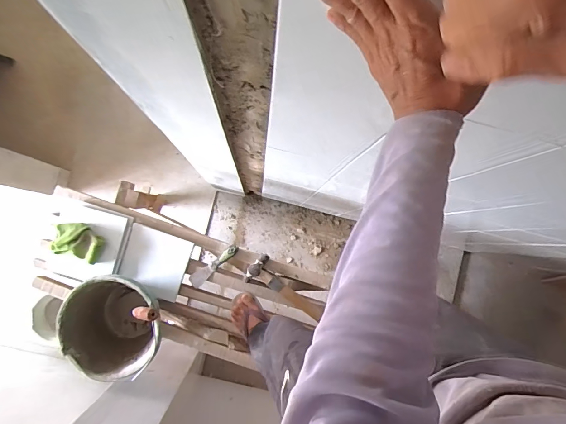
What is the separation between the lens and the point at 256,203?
1979 millimetres

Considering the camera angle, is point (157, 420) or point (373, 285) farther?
point (157, 420)

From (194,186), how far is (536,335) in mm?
2179

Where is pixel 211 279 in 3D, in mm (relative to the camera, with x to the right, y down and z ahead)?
(-231, 217, 1119)

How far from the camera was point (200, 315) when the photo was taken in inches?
44.27

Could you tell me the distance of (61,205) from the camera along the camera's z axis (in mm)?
1120

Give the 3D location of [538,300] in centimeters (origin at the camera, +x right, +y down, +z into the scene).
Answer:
(149.3, 51.8, 209.2)

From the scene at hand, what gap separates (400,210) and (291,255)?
5.659 feet

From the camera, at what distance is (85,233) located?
1.030 metres

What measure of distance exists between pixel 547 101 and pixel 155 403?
98.8cm

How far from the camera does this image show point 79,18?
422 mm

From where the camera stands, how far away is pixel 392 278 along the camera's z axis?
24.6 centimetres

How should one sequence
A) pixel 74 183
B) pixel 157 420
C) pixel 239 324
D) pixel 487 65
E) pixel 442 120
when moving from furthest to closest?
pixel 74 183 > pixel 239 324 > pixel 157 420 > pixel 442 120 > pixel 487 65

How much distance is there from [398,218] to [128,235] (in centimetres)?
99.5

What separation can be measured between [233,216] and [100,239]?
941 mm

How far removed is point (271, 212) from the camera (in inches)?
77.62

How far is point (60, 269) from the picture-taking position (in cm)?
116.0

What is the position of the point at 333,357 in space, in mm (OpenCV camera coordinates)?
(33, 97, 233)

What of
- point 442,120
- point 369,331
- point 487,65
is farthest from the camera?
point 442,120

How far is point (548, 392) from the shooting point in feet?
1.061

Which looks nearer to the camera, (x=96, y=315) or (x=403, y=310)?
(x=403, y=310)

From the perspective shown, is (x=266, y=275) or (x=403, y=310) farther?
(x=266, y=275)

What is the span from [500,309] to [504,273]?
20.9cm
